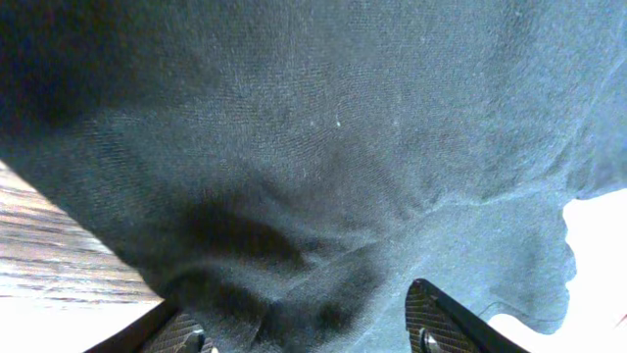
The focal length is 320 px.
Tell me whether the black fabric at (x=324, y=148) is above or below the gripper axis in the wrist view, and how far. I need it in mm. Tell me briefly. Estimate: 38 millimetres up.
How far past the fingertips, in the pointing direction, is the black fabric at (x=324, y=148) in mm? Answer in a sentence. I'd say 20 millimetres.
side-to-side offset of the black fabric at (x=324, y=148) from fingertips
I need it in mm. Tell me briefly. Best guess: 4 millimetres to the right.
